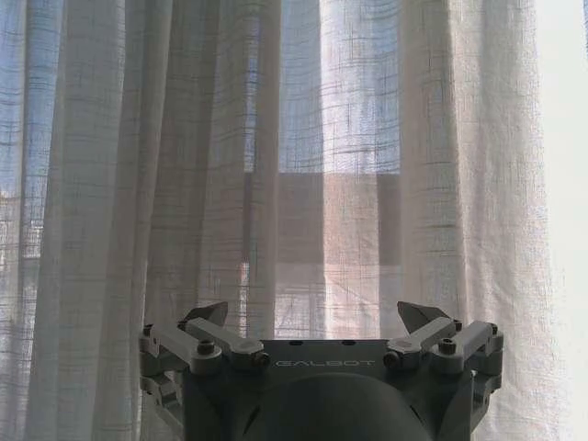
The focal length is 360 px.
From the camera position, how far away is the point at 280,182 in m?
0.46

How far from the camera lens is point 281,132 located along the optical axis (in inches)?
18.21

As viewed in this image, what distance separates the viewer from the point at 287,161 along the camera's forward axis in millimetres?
459

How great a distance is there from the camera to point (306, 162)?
0.46 meters

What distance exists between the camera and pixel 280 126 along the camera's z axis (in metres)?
0.46

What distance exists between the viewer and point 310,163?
46.3 centimetres

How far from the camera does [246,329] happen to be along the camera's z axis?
428 mm

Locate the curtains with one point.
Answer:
[331, 138]
